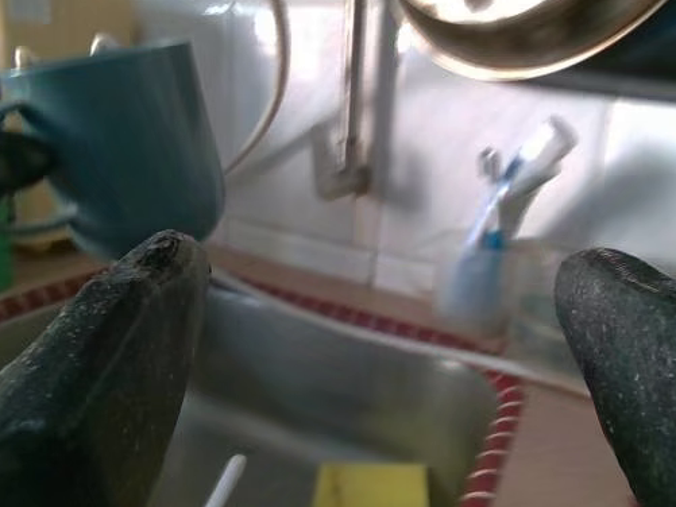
The depth of the spot at pixel column 20, row 326 is 463 mm.
The spot at pixel column 333, row 390 sits 498 mm from the camera.
The distance separating the spot at pixel column 181, row 68 and the spot at pixel column 333, row 390 is roughly 353 mm.
